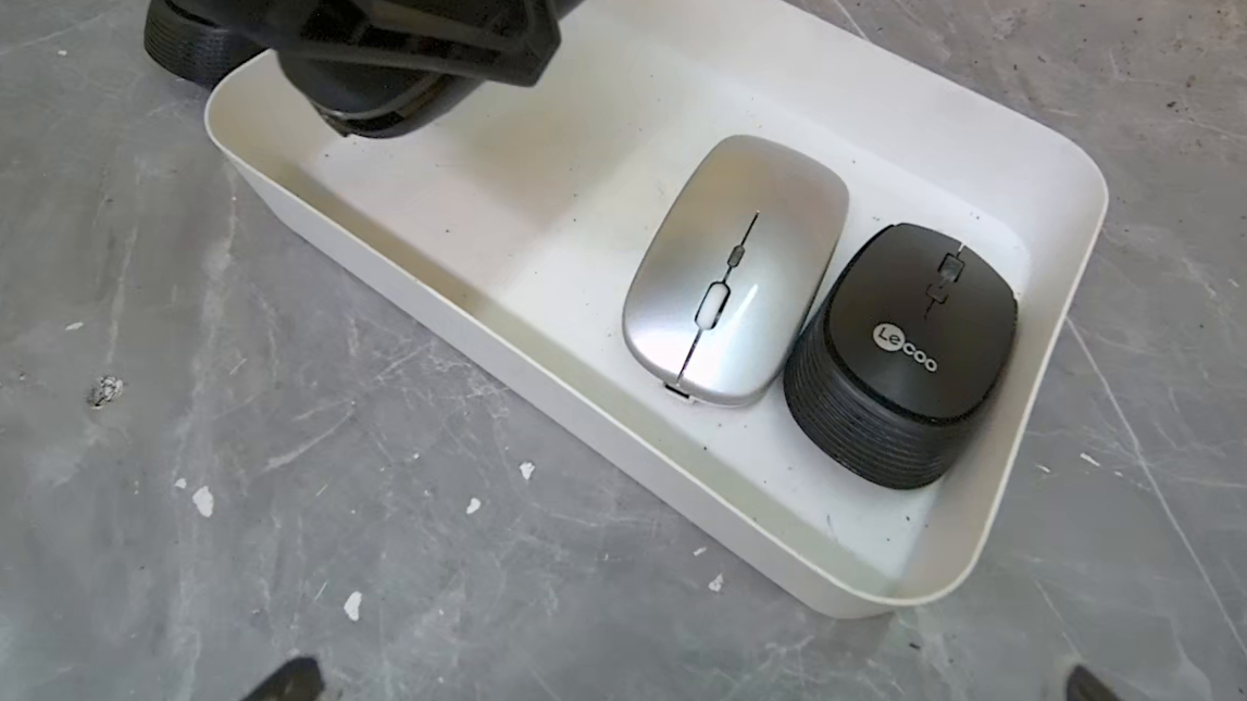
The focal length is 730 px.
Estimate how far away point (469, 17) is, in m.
0.158
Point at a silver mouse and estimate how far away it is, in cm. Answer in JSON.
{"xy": [724, 287], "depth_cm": 24.3}
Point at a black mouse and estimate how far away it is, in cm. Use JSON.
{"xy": [898, 360], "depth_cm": 21.9}
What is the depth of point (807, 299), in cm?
24.6
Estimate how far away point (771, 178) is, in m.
0.272
